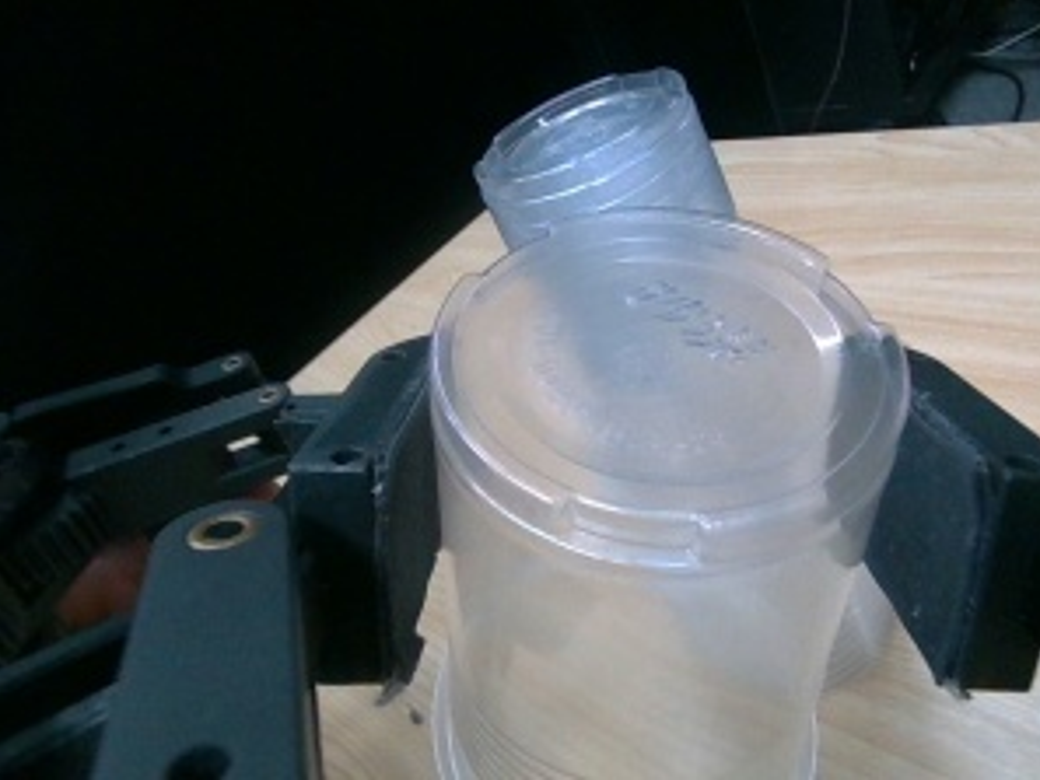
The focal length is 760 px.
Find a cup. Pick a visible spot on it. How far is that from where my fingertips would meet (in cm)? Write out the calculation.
Where the fingertips would meet: at (629, 403), depth ≈ 11.2 cm
Cup: at (670, 372), depth ≈ 8.3 cm
Forward = object depth − fingertip depth = 8.3 − 11.2 = -2.9 cm
Right of the fingertips ≈ 0.2 cm
Down from the fingertips ≈ -0.5 cm
Straight-line distance = √(forward² + right² + down²) = √((-2.9)² + 0.2² + (-0.5)²) = 2.9 cm
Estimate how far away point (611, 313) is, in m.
0.089
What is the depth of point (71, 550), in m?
0.161
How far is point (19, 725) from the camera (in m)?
0.060
